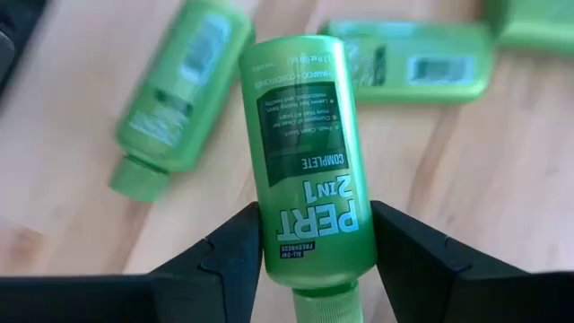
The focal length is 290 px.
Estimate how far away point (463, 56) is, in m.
0.132
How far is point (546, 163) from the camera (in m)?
0.154
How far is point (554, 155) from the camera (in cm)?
15.5
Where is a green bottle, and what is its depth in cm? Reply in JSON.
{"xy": [319, 248], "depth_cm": 8.6}
